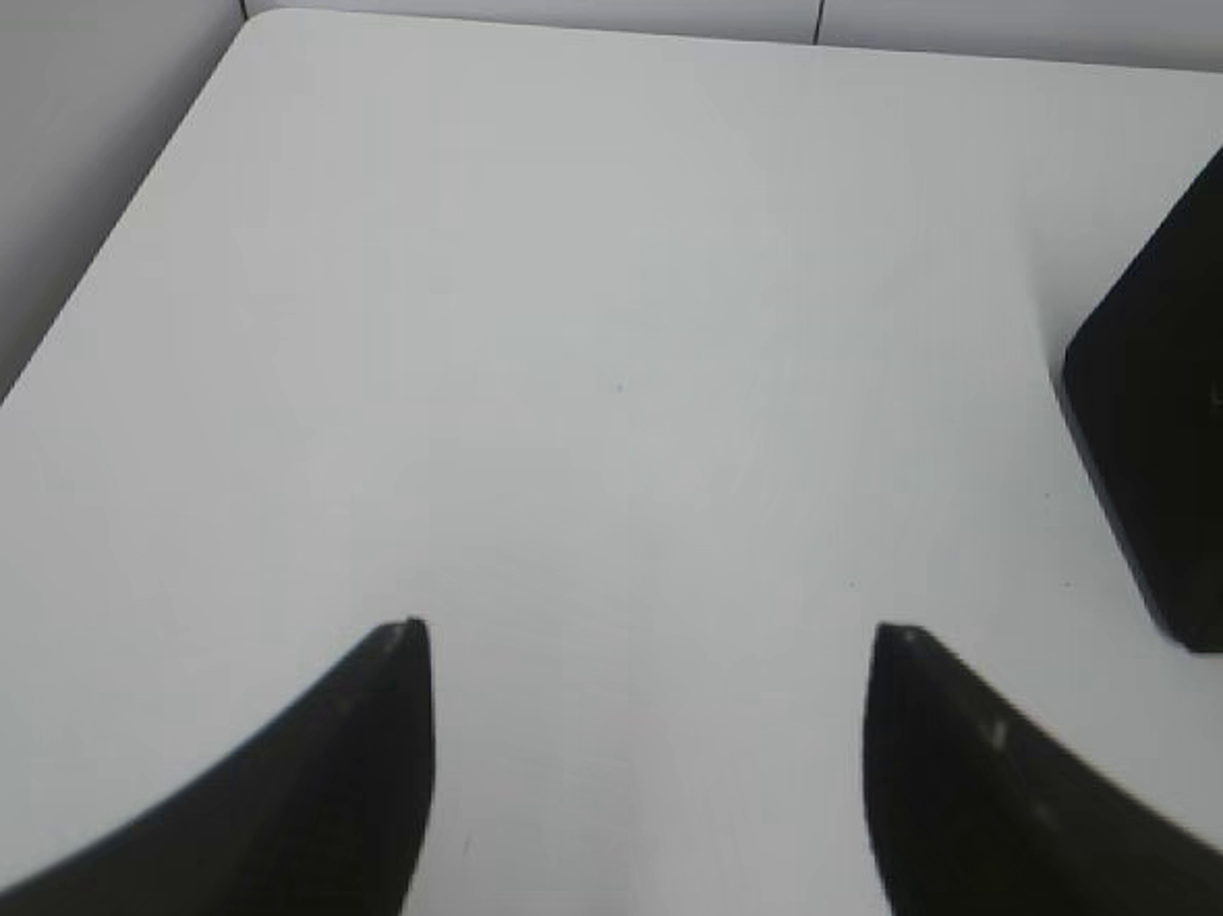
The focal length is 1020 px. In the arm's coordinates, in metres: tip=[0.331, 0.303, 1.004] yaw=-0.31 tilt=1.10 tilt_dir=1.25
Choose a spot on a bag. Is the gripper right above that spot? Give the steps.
Bag: pixel (1201, 438)
Spot straight below the gripper: below the picture
Offset right in the picture ~ 0.199 m
Offset up in the picture ~ 0.180 m
Picture right, in the arm's axes = (cos(yaw), sin(yaw)) = (cos(-0.31), sin(-0.31)) = (0.952, -0.305)
Picture up, in the arm's axes = (-sin(yaw), cos(yaw)) = (0.305, 0.952)
Move = offset right * picture right + offset up * picture up = 0.199 * (0.952, -0.305) + 0.180 * (0.305, 0.952) = (0.244, 0.111) m
Goal = tip + move = (0.331, 0.303) + (0.244, 0.111) = (0.575, 0.414) m
Distance to move = sqrt(0.244**2 + 0.111**2) = 0.268 m
Lined up (within 0.02 m)? 0.268 >= 0.02, so no
